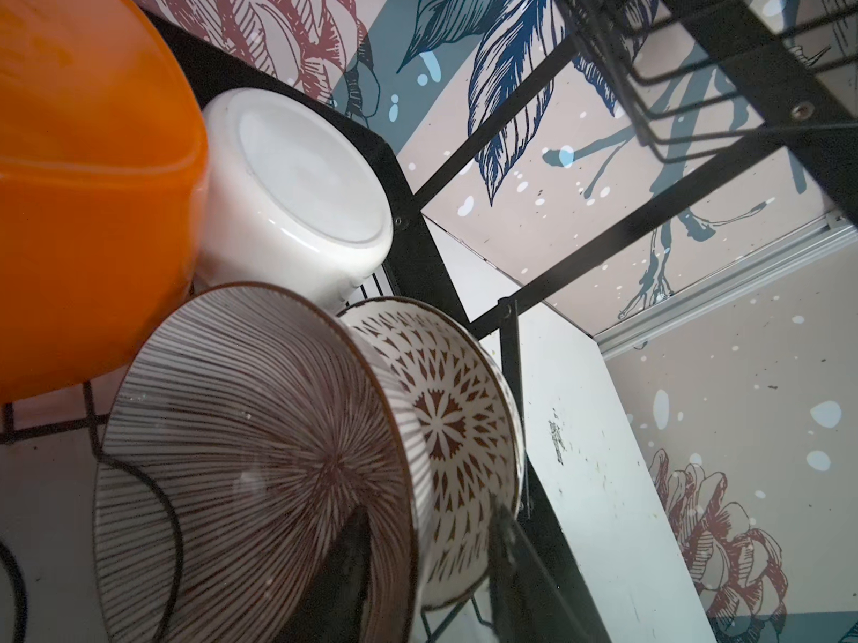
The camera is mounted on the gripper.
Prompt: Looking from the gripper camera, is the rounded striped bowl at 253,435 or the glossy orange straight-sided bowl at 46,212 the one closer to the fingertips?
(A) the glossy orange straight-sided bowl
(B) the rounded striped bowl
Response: B

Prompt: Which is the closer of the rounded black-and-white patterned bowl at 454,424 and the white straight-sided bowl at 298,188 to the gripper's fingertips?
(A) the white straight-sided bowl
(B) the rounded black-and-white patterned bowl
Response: B

